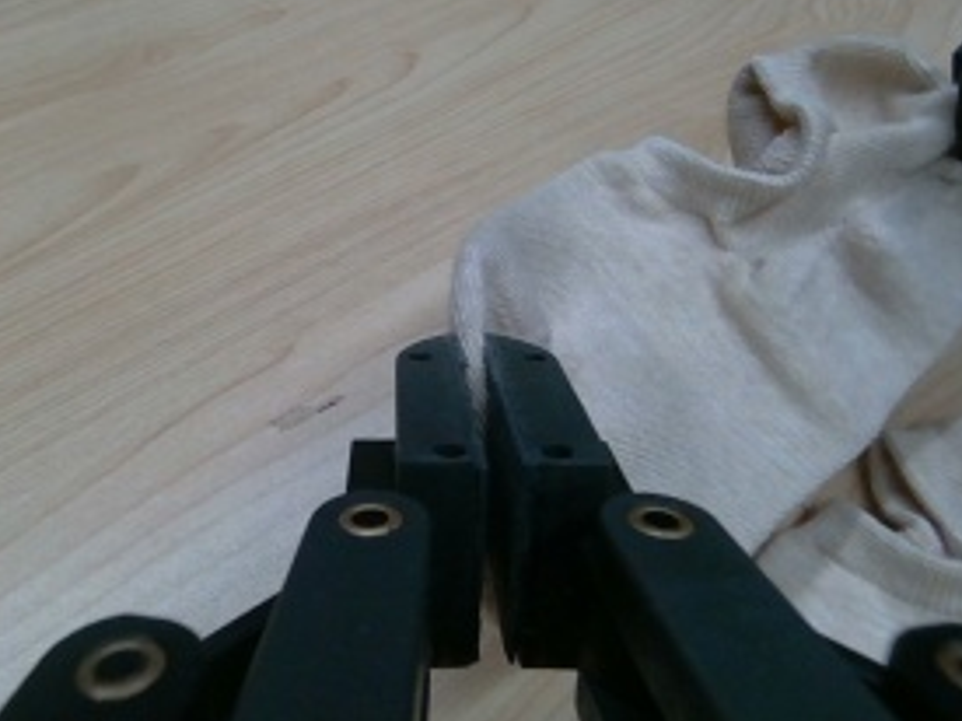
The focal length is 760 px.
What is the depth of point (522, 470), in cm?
7.7
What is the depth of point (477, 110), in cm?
26.8
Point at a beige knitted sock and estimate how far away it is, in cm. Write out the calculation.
Pixel: (746, 295)
Endpoints: (621, 152), (910, 378)
Apparent size = √((910 - 621)² + (378 - 152)²) = 367 px
Physical size ≈ 7.3 cm
Distance = focal length × physical size / apparent size = 760 × 7.3 / 367 = 15.1 cm
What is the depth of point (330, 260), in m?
0.220
